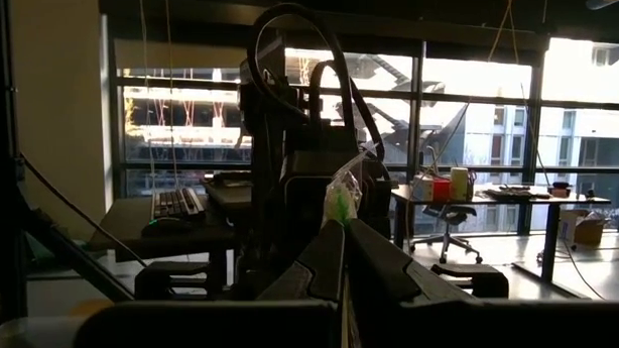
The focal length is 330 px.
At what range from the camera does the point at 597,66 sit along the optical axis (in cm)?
381.6

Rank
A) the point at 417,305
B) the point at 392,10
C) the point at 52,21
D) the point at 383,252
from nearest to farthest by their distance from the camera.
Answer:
the point at 417,305 → the point at 383,252 → the point at 52,21 → the point at 392,10

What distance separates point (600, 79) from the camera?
3850 millimetres

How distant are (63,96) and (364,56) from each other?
2.754m

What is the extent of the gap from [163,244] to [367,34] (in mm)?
3068

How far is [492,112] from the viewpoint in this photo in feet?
12.045

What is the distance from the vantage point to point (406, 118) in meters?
3.545

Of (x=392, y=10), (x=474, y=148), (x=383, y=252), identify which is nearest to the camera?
(x=383, y=252)

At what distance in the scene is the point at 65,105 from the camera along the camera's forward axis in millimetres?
2672

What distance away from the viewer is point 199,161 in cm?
321.7

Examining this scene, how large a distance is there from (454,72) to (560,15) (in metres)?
1.381

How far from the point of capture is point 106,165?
9.417 ft

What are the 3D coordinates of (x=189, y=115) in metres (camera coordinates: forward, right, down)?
(3.144, -1.149, -0.559)

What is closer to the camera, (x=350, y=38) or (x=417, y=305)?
(x=417, y=305)

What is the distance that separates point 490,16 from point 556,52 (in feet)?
3.377

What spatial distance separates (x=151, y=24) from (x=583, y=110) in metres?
4.871

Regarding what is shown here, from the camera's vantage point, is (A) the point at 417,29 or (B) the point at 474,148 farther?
(B) the point at 474,148

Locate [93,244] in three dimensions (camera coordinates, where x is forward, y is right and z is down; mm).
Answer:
(757, -497, 162)

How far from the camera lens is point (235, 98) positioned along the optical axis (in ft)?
10.451

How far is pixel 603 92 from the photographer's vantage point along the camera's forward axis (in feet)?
12.728

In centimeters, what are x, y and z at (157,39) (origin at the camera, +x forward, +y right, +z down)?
(293.0, -135.4, -119.7)

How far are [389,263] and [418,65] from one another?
3.803 m

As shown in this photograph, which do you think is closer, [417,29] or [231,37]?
[231,37]
